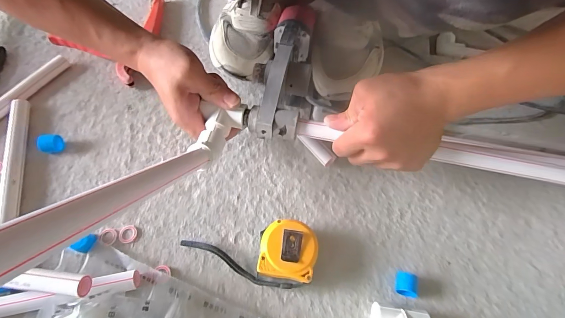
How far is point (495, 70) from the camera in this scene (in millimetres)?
278

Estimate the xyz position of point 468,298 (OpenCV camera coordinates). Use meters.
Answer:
(0.211, 0.158, 0.351)

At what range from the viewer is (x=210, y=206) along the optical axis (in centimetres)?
39.4

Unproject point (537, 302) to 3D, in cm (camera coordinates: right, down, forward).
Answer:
(28.8, 16.3, 35.2)

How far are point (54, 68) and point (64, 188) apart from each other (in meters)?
0.209

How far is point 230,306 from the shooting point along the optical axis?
0.334 metres

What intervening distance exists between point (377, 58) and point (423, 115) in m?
0.202

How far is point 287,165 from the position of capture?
422 millimetres

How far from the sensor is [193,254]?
1.197 feet

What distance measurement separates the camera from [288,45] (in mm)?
398

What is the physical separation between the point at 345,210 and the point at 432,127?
0.476 feet

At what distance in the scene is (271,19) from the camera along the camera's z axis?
466 mm

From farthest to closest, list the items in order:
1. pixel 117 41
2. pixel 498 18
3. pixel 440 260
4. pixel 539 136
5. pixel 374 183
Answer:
pixel 539 136 → pixel 374 183 → pixel 440 260 → pixel 117 41 → pixel 498 18

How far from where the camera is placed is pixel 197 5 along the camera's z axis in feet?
1.880

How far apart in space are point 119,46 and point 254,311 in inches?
12.63

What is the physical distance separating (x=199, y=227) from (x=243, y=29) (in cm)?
29.4

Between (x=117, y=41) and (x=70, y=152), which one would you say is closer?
(x=117, y=41)

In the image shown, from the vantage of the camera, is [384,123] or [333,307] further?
[333,307]

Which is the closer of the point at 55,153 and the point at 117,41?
the point at 117,41

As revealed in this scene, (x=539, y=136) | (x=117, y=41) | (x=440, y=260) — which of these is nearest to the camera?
(x=117, y=41)

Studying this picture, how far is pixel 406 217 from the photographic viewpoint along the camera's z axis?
1.290 feet

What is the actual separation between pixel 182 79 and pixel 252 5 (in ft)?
0.641

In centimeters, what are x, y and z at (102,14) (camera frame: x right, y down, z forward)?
(-19.2, -15.4, 33.3)
